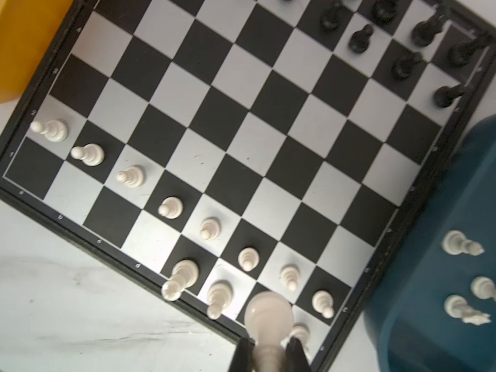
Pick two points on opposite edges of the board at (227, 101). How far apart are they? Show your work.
Physical span ≈ 31.6 cm
Endpoints: (68, 13), (421, 209)
Span in pixels = sqrt((421 - 68)^2 + (209 - 13)^2) = 404 px
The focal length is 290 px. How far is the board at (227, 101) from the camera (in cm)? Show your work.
Depth = focal length * physical span / span in pixels = 290 * 31.6 / 404 = 22.7 cm
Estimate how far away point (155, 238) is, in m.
0.231
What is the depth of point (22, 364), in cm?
25.2
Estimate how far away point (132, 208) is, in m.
0.230
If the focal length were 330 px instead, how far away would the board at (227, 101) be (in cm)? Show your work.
Depth = focal length * physical span / span in pixels = 330 * 31.6 / 404 = 25.8 cm
